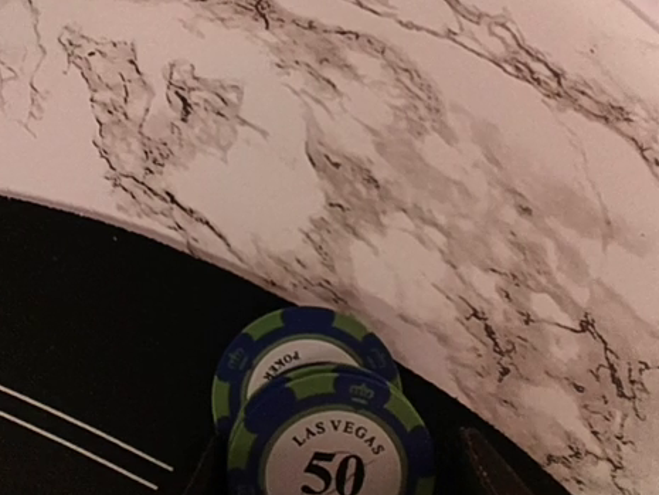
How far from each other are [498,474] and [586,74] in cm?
13.3

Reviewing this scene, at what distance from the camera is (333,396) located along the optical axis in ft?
0.29

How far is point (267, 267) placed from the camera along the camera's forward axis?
0.376ft

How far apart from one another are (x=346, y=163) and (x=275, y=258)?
31 millimetres

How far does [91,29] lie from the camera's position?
127 mm

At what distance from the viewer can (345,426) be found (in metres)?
0.09

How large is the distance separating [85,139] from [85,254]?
0.107 feet

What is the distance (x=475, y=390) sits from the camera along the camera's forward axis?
0.11 meters

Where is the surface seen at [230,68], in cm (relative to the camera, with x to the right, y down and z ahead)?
(-2.8, -4.9, 12.8)

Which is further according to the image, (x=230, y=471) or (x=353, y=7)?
(x=353, y=7)

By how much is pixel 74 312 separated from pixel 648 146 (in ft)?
0.59

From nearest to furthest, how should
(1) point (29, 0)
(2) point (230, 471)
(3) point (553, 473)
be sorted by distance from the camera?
(2) point (230, 471), (3) point (553, 473), (1) point (29, 0)

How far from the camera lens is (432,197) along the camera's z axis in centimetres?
12.4

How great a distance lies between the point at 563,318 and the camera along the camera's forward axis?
0.12m

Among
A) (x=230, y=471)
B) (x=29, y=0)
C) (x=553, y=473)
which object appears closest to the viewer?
(x=230, y=471)

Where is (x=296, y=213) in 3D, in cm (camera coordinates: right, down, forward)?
(-0.8, -0.8, 11.9)

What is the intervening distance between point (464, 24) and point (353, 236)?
82mm

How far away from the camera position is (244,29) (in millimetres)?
133

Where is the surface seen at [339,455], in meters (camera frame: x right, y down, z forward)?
(0.002, 0.038, 0.085)

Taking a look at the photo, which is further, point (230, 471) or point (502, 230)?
point (502, 230)

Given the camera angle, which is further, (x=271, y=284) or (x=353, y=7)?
(x=353, y=7)

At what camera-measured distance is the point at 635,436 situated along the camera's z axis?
0.11 m

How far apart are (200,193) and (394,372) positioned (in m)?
0.06
